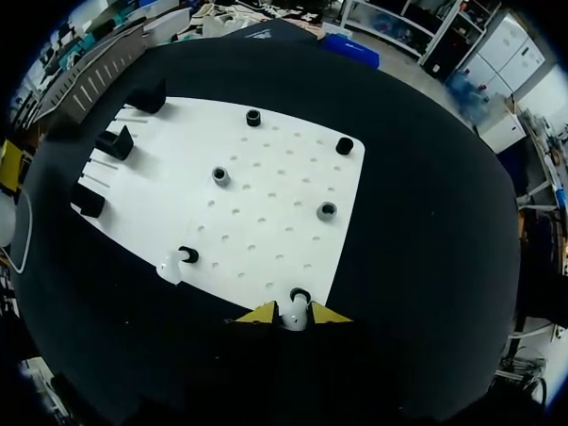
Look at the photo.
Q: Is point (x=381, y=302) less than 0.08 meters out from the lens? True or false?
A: false
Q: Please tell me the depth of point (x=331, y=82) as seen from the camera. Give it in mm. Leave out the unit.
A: 199
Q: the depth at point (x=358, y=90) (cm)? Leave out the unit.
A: 19.9
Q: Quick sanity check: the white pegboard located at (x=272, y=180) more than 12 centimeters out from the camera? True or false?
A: true
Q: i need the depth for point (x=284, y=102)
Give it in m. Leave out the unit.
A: 0.182
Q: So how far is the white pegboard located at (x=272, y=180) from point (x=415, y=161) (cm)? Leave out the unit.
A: 15.3
